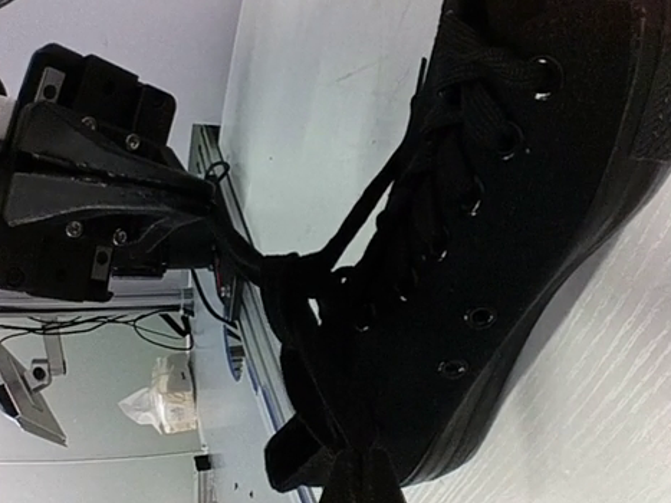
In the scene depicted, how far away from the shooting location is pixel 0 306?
0.703 m

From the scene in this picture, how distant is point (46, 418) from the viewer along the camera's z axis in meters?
0.811

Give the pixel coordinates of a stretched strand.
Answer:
(348, 223)

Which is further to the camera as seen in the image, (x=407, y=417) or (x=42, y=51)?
(x=42, y=51)

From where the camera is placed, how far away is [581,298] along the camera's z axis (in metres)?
0.138

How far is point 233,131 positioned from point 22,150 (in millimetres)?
439

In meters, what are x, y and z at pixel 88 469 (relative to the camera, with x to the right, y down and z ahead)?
(-0.962, 0.853, 1.645)

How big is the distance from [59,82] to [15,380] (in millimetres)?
736

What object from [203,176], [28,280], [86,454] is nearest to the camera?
[28,280]

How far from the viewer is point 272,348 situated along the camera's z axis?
1.318 ft

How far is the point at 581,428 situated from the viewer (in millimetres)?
137

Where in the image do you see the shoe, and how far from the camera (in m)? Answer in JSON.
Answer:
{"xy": [562, 86], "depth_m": 0.093}

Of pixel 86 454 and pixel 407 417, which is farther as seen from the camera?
pixel 86 454

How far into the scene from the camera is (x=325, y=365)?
0.479 ft

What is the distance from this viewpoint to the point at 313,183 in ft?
1.103

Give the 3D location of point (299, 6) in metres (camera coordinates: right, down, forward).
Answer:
(-0.031, -0.195, 0.362)

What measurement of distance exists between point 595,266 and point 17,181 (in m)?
0.194

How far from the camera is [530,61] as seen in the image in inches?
3.78

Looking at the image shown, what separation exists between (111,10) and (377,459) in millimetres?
604
